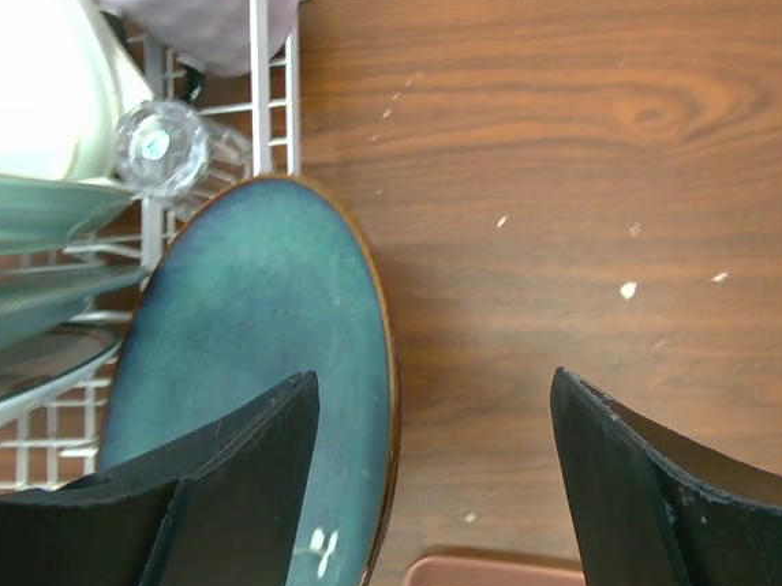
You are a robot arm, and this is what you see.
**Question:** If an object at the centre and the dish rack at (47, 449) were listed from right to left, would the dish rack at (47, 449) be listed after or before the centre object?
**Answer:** After.

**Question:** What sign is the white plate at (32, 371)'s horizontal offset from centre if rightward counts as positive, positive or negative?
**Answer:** Negative.

